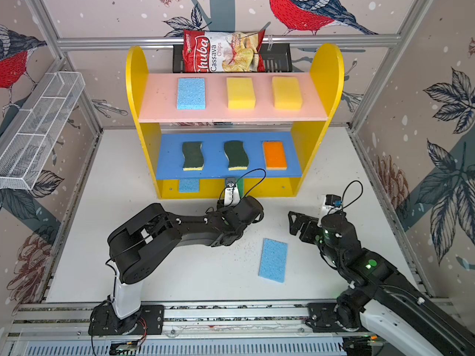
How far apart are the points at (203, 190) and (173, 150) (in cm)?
18.5
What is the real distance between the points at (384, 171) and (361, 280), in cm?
65.2
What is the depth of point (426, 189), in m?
0.85
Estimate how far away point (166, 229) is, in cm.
52.5
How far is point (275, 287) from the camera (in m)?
0.81
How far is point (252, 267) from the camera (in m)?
0.84
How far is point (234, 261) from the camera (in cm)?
85.6
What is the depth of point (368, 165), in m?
1.16
